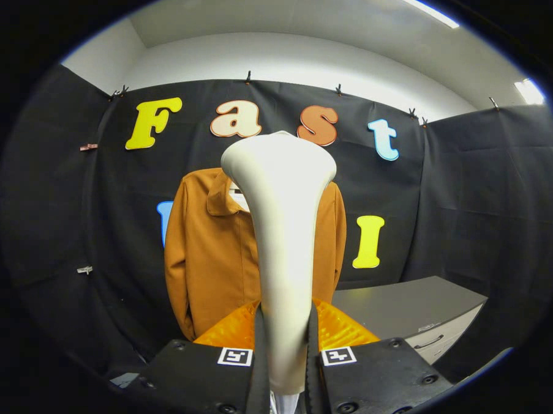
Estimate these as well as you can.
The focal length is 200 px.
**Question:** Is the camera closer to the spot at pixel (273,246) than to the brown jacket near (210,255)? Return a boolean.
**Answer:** True

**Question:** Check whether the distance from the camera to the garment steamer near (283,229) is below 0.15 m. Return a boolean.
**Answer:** True

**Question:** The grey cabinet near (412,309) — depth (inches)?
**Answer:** 15 in

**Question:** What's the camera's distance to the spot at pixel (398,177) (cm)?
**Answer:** 94 cm

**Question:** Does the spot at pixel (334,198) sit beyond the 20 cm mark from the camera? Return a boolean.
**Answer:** True

